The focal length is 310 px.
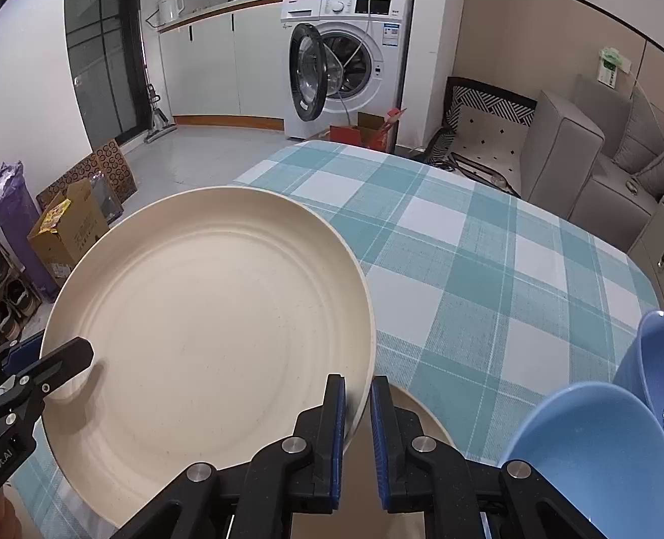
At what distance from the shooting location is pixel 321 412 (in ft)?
0.29

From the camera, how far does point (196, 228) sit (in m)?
0.19

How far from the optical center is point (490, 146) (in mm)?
1617

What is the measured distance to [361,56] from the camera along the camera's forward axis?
45.58 inches

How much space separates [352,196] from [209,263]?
10.44 inches

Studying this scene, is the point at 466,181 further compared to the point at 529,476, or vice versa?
the point at 466,181

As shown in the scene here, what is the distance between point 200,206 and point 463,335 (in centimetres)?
23.8

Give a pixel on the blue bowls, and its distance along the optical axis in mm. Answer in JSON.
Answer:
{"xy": [593, 463], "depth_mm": 129}

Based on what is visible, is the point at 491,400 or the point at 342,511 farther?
the point at 491,400

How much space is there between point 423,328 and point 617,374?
0.20m

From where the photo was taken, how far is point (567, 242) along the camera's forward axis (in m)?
0.36

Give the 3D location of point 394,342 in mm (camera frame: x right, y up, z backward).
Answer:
(52, -62, -253)

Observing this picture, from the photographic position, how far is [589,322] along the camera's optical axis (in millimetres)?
261

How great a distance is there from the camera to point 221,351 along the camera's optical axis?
0.15m

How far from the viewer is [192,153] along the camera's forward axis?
1.66 meters

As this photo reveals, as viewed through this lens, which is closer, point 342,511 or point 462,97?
point 342,511

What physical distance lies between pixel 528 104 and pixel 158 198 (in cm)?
201.9

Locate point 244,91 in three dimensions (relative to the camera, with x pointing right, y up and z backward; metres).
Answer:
(-0.561, 1.127, -1.657)
